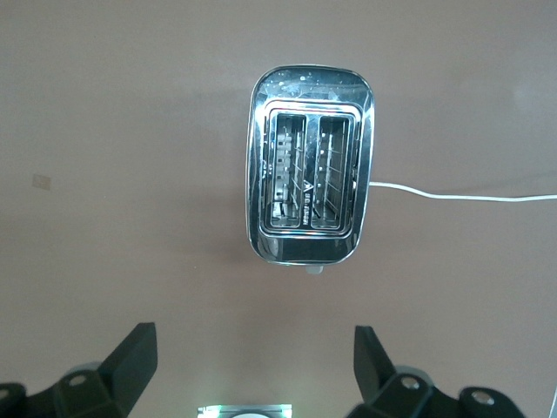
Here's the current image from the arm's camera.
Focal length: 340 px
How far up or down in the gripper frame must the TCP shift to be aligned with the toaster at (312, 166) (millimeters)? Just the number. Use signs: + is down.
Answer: -84
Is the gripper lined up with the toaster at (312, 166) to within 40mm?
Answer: nope
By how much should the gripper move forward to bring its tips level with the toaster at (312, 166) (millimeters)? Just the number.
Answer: 272
